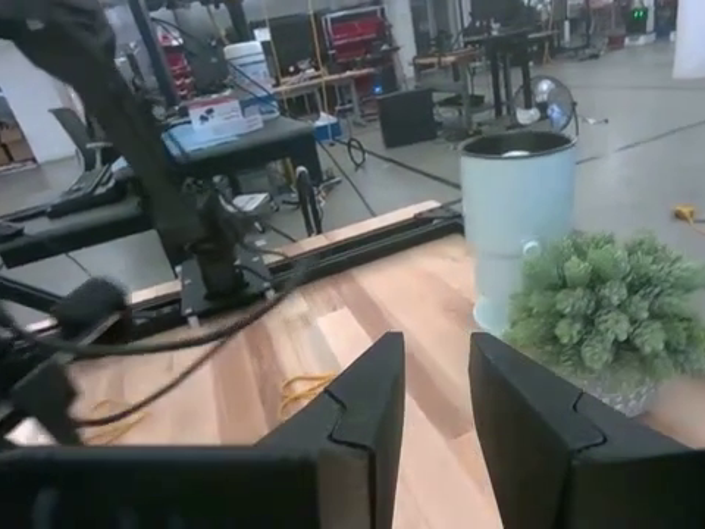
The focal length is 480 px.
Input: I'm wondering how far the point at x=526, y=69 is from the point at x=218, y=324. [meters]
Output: around 4.80 m
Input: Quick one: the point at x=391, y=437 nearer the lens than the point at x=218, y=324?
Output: yes
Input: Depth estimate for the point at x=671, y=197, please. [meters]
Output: around 2.70 m
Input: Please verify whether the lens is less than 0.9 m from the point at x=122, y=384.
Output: yes
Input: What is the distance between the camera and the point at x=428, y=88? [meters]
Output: around 4.92 m
